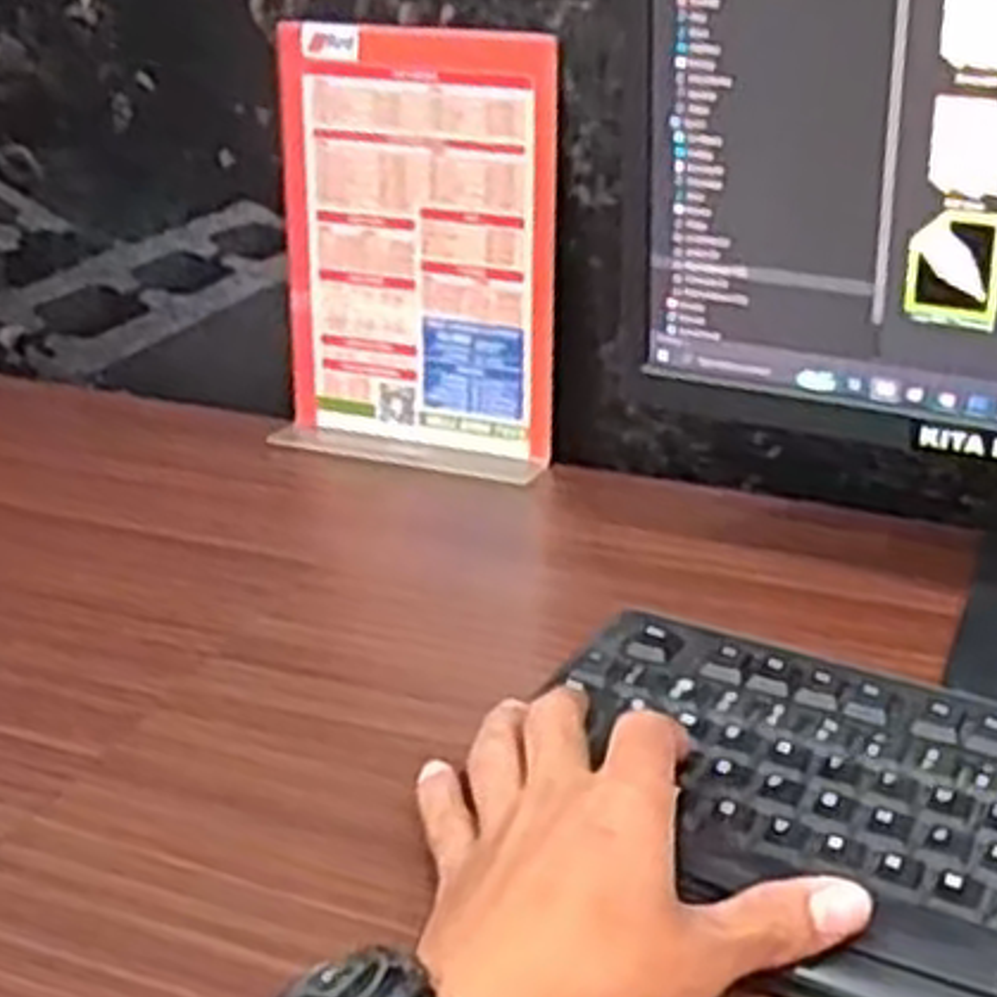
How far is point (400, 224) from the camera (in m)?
0.73
